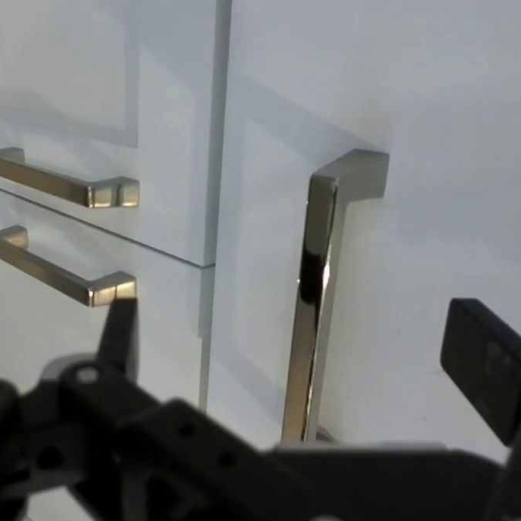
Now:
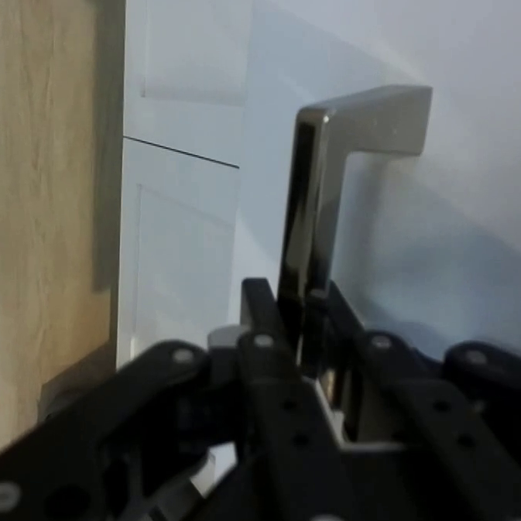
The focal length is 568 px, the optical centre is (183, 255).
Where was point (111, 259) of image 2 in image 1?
out of view
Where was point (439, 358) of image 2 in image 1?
moved
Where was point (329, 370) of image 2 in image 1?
on the gripper
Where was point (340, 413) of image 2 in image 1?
on the gripper
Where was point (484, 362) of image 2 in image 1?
on the gripper
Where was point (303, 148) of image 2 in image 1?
moved
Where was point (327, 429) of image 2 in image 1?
on the gripper
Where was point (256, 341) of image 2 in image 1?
on the gripper
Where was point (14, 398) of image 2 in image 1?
out of view
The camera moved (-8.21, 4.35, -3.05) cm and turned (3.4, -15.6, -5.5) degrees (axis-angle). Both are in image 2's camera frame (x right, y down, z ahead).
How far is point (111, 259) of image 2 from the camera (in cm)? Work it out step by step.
In image 1: out of view, so can't triangulate
Estimated depth ~ 95.8 cm
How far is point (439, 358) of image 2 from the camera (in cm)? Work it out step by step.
In image 1: it moved, so can't triangulate
Estimated depth ~ 16.9 cm
